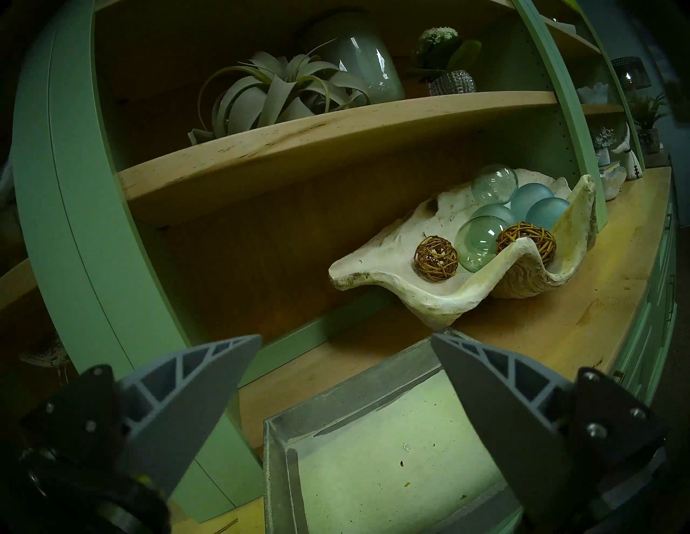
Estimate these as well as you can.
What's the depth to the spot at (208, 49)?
around 37.3 centimeters
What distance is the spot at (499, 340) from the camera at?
around 35.7 centimeters
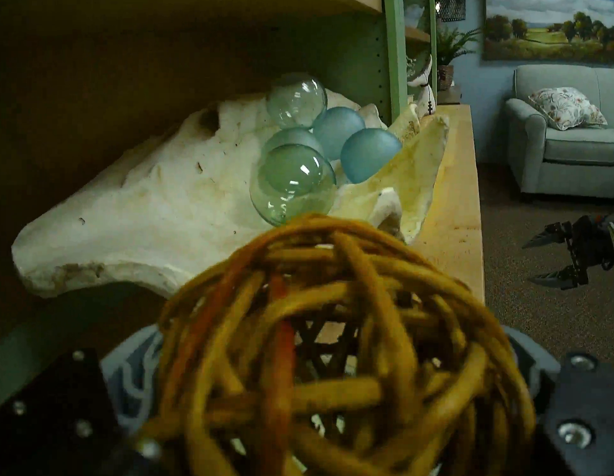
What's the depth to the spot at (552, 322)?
around 111.8 centimeters
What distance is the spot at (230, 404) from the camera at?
around 6.5 centimeters
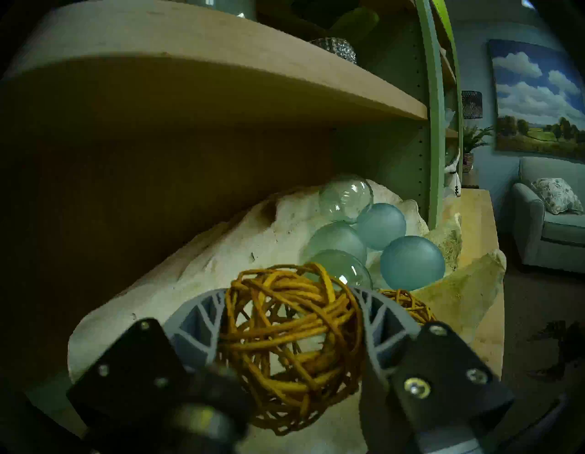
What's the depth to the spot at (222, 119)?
around 26.4 centimeters
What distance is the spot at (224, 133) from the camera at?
around 39.1 centimeters
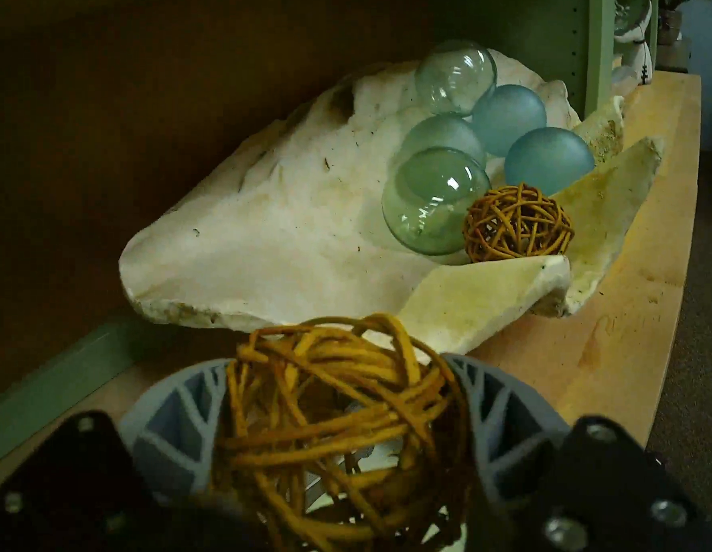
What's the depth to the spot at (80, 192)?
around 34.0 centimeters
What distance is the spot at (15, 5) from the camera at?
around 14.5 centimeters
